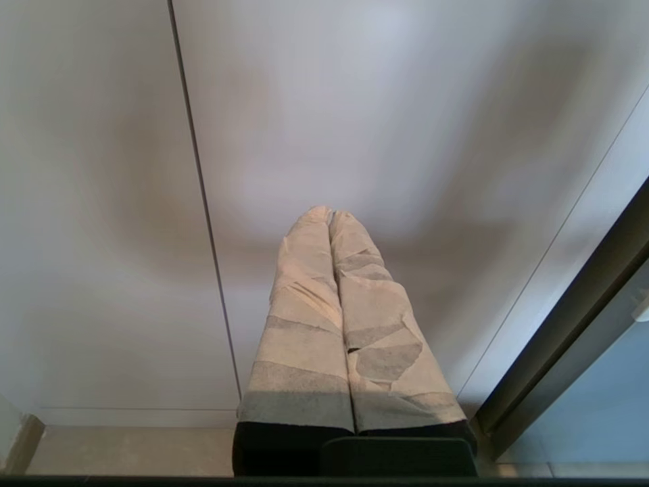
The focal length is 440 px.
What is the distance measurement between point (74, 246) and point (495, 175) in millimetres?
544

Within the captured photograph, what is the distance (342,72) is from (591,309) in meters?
0.56

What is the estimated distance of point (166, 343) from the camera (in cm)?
75.6

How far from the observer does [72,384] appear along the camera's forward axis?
33.34 inches

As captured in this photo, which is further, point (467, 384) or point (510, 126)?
point (467, 384)

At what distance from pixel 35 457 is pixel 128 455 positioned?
0.22 metres

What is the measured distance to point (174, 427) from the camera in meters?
1.04

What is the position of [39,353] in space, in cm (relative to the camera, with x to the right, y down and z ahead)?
(-51.6, 19.9, 75.1)

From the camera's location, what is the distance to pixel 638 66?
444 millimetres

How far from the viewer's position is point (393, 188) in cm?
53.2

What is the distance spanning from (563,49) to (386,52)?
0.545 feet

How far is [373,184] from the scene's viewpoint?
1.726ft

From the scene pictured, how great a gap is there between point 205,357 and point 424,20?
0.66 m

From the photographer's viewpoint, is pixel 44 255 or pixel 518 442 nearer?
pixel 44 255

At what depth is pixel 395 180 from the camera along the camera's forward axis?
1.718 ft

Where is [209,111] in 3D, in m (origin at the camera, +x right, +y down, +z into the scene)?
(-0.116, -0.135, 0.439)

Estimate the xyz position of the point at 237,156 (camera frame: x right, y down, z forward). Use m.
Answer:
(-0.096, -0.097, 0.481)

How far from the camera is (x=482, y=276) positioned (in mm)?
672

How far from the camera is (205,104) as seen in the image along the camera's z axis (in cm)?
43.2

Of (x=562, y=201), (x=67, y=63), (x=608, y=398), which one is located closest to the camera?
(x=67, y=63)

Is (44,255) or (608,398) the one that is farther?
(608,398)

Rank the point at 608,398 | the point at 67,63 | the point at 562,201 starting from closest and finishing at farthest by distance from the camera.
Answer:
the point at 67,63 → the point at 562,201 → the point at 608,398

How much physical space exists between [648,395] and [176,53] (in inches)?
36.49
